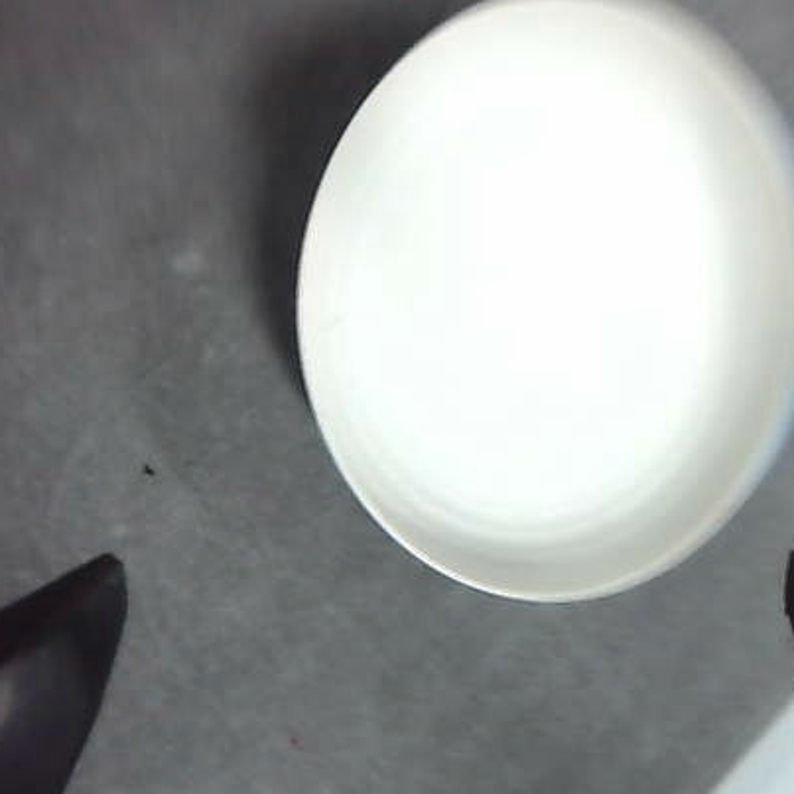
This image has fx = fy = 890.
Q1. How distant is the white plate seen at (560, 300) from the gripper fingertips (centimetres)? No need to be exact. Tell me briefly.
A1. 23 centimetres away.

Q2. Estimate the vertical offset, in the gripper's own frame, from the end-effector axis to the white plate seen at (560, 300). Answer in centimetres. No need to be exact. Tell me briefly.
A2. Shift 3 centimetres down.

